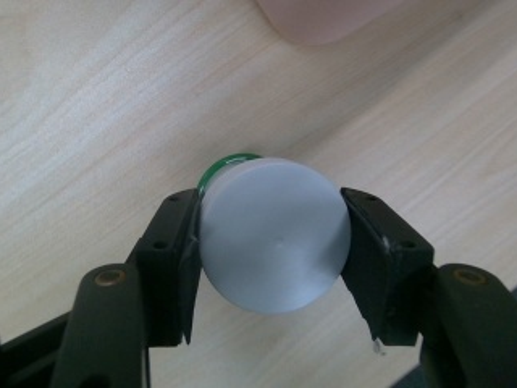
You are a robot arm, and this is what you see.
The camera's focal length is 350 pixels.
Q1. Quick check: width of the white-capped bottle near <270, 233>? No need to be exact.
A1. My estimate is 4 cm.

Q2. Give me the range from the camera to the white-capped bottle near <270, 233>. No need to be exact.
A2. 8 cm or so.

